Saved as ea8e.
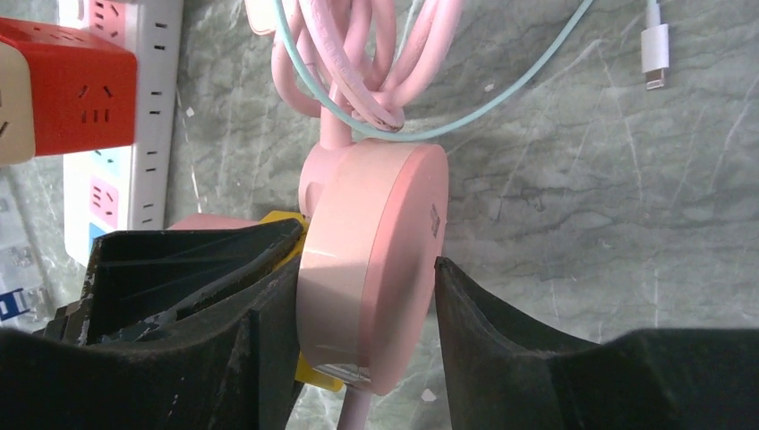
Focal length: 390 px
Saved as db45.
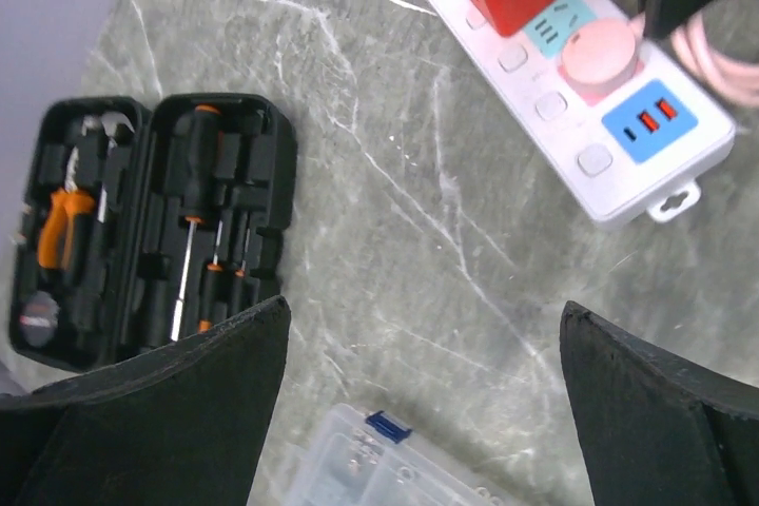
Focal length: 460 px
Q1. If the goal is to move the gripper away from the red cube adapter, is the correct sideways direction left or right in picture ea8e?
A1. right

